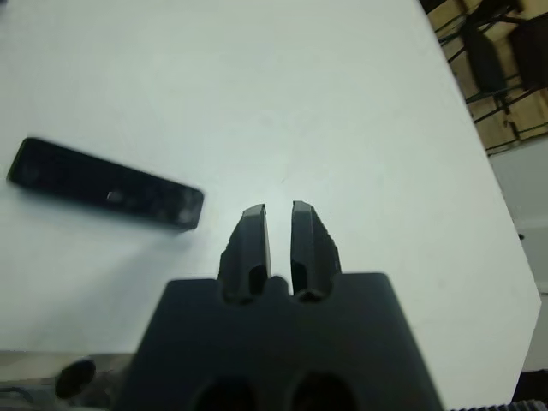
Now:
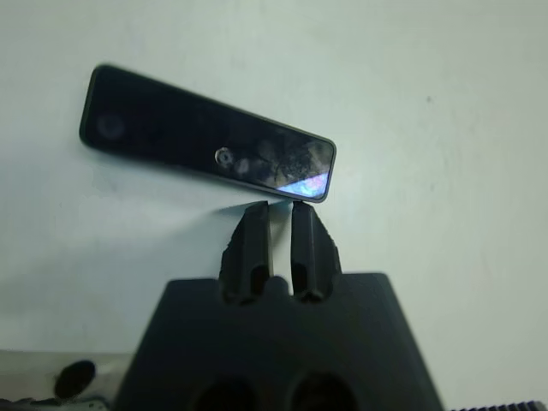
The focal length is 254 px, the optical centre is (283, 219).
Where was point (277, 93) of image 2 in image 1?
[153, 132]
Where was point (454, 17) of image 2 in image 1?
[268, 67]
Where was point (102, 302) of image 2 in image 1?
[45, 301]
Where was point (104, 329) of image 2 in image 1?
[50, 321]
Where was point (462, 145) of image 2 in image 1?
[298, 145]
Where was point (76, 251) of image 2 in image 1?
[18, 265]
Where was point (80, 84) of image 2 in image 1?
[4, 148]
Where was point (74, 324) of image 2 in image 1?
[25, 322]
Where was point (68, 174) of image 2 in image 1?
[4, 210]
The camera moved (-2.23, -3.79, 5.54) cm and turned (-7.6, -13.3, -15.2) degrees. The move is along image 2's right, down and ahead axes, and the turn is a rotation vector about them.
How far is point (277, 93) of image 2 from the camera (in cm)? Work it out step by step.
Match in image 1: (153, 132)
Lens distortion: small
Corrected for the turn = (153, 132) rotated by (7.6, 13.3, 15.2) degrees = (245, 77)
Disparity in x = 245 - 277 = -32 px
Pixels from centre = 245 - 283 = -38 px
Depth = (focal length * move right - pixels from centre * move ahead) / disparity = (254 * (-2.23) - (-38) * 5.54) / (-32) = (-566.42 - (-210.52)) / (-32) = -355.9 / (-32) = 11.1 cm
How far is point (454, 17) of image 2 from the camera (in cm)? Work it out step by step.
Match in image 1: (268, 67)
Lens distortion: too large to triangulate
Estimated depth ~ 14.1 cm
